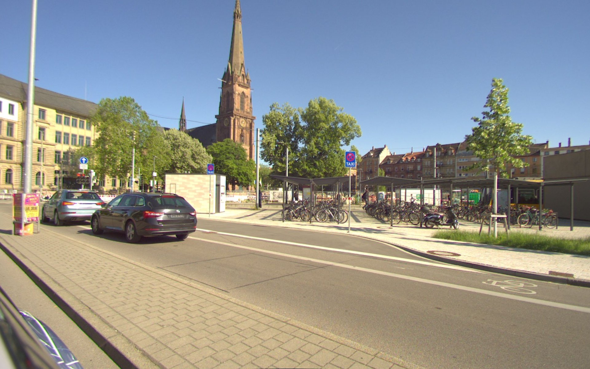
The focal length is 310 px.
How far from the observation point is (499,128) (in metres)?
11.4

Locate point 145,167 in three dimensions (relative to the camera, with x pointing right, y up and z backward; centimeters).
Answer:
(-3006, 327, -6360)

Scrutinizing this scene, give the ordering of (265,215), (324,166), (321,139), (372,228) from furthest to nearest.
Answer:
(321,139) > (324,166) > (265,215) > (372,228)

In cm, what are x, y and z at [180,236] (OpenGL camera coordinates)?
(-352, -164, -978)

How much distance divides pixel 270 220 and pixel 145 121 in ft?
194

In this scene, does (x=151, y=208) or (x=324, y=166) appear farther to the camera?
(x=324, y=166)

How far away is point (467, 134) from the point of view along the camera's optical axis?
39.4ft

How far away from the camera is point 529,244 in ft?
31.9

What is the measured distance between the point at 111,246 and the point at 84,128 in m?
81.9

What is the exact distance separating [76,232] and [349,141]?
2128 inches

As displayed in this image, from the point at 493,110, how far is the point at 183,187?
62.4 ft

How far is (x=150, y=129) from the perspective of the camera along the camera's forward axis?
205ft

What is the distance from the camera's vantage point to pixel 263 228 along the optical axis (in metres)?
13.8

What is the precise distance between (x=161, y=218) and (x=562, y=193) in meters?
26.9

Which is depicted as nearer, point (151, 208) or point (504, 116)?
point (151, 208)

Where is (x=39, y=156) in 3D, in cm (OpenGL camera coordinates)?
(-5596, 578, -6831)

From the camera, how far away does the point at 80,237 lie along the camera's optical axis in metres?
10.0

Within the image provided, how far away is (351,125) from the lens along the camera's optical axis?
59.3 m

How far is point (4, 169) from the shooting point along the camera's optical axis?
5965 centimetres

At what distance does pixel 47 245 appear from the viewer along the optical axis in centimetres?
772

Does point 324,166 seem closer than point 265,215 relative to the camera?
No

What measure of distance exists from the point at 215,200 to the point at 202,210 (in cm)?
162

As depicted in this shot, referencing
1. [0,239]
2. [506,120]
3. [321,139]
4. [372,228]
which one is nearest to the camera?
[0,239]
